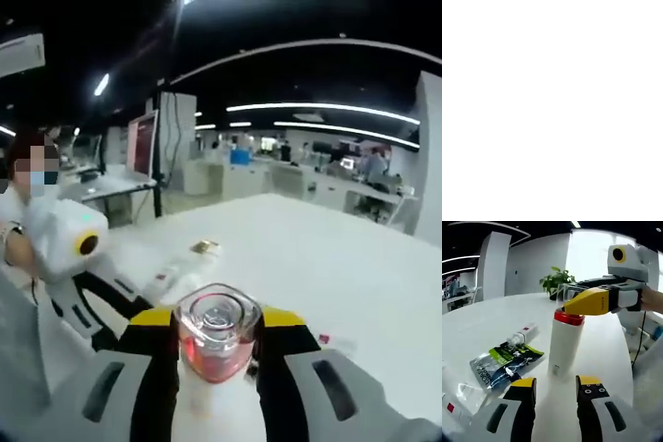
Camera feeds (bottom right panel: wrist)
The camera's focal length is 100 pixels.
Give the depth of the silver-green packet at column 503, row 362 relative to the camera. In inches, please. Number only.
7.3

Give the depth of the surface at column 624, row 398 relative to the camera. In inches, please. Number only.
4.7

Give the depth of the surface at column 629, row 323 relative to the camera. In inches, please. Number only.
45.1

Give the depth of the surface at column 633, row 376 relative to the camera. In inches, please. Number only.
7.0

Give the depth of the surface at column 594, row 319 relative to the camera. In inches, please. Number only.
21.5

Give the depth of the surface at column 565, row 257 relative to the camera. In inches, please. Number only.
76.7

